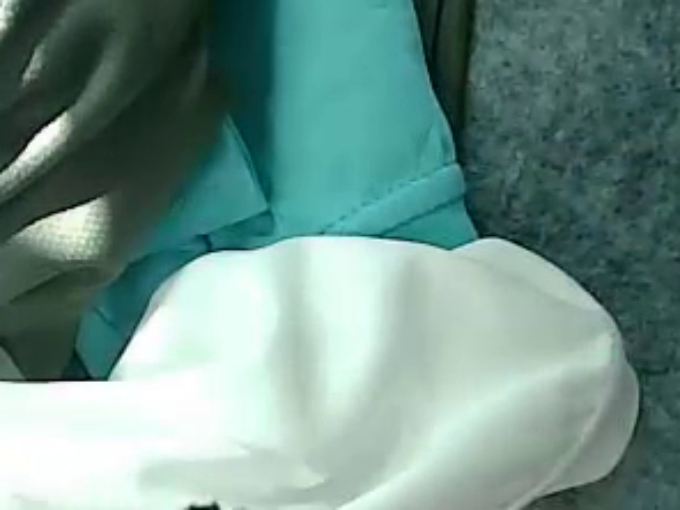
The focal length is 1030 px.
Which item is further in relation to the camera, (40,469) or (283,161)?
(283,161)

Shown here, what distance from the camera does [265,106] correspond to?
0.780ft

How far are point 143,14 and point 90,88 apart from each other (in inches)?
0.63

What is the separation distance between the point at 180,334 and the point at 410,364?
0.048 m

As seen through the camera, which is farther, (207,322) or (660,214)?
(660,214)

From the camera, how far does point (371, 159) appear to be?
0.236 meters

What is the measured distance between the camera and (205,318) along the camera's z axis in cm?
21.3

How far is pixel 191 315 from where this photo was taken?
21.6cm

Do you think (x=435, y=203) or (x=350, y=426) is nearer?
(x=350, y=426)

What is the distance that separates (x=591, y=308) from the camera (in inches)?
9.18

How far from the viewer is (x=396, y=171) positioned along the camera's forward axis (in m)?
0.236

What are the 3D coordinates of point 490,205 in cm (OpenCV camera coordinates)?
(3.8, -1.2, 26.6)

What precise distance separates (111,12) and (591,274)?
13.8cm

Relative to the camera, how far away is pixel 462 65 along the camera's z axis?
0.869ft

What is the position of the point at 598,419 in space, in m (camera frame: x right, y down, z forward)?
(0.057, 0.036, 0.229)

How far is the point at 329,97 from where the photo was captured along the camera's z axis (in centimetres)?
23.6

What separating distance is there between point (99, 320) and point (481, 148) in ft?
0.341
